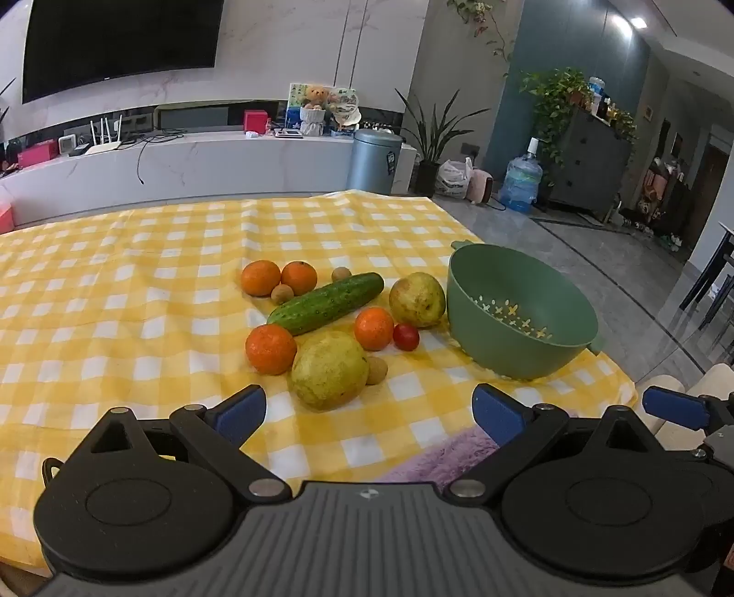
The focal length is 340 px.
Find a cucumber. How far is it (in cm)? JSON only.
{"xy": [304, 313], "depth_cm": 34.0}
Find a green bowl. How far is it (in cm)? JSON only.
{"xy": [518, 316], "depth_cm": 45.0}
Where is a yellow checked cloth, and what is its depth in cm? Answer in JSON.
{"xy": [131, 309], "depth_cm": 32.5}
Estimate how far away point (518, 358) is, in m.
0.311
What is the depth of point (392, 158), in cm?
160.7
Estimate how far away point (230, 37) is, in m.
1.274
